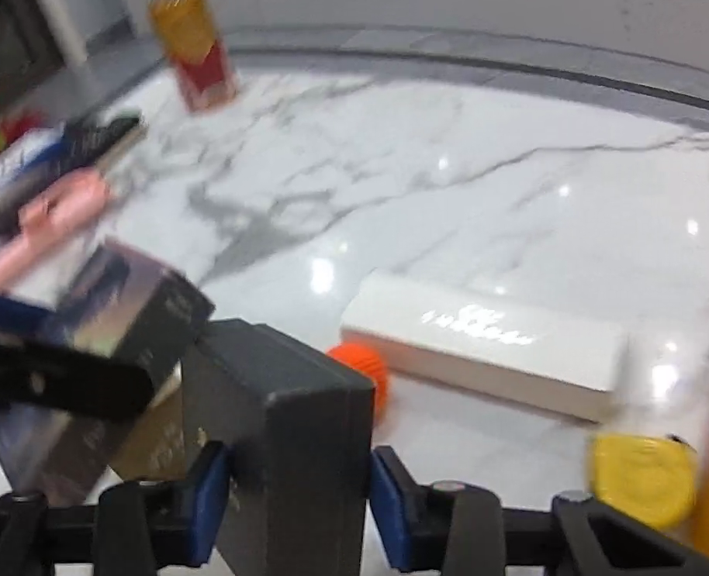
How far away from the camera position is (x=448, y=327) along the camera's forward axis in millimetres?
321

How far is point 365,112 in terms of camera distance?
57.8 centimetres

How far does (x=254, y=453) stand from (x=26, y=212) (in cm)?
48.4

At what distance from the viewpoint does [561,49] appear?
1555 millimetres

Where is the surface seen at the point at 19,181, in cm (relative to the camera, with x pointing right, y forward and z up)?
(-36.6, 56.1, 12.4)

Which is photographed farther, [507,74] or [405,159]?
[507,74]

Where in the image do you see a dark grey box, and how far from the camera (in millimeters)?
(287, 457), 115 millimeters

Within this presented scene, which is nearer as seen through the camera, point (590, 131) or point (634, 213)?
point (634, 213)

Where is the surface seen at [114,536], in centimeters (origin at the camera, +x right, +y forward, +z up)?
(-3.3, 7.2, -3.5)

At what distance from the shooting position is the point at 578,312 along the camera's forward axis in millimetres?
348

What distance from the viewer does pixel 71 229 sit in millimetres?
518

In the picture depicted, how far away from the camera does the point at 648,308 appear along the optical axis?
33.9 centimetres

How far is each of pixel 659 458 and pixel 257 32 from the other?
221.7cm

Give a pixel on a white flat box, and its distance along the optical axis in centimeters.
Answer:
(489, 341), 30.8 centimeters

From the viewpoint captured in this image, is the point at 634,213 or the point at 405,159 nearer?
the point at 634,213

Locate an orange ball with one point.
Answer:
(368,366)

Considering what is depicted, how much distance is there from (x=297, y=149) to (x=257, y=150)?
1.66 inches

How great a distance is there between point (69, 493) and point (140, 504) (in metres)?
0.086

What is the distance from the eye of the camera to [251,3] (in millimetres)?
2048

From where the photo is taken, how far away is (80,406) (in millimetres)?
140
